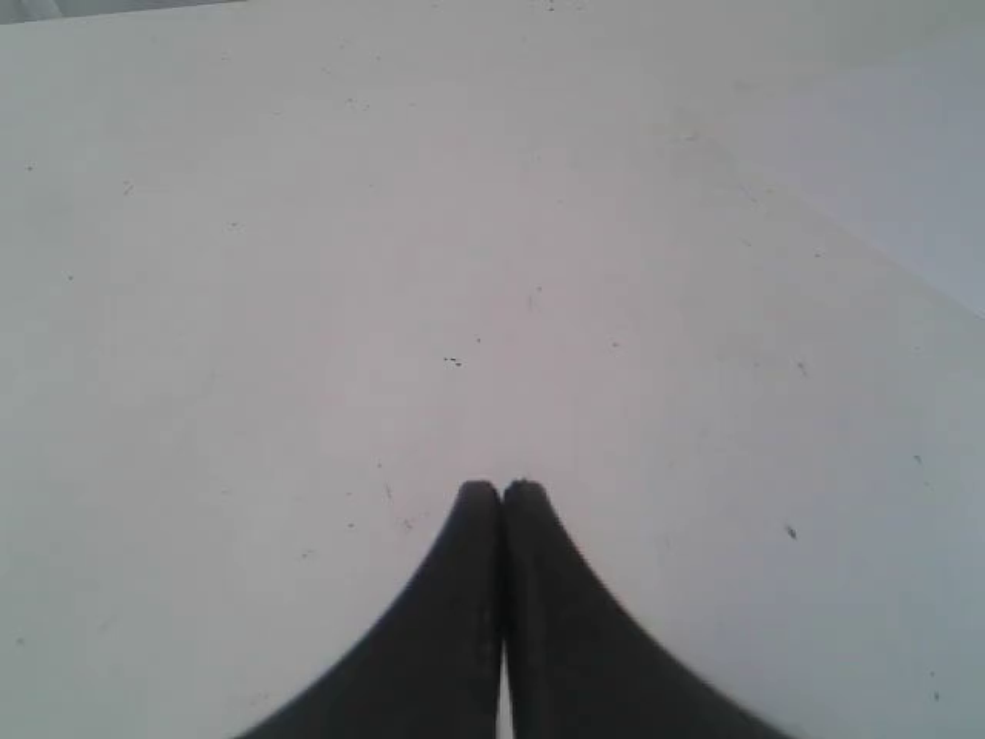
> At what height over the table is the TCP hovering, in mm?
The drop is 116 mm.
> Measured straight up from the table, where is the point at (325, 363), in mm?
It's 0 mm up.
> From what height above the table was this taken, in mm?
It's 220 mm up.
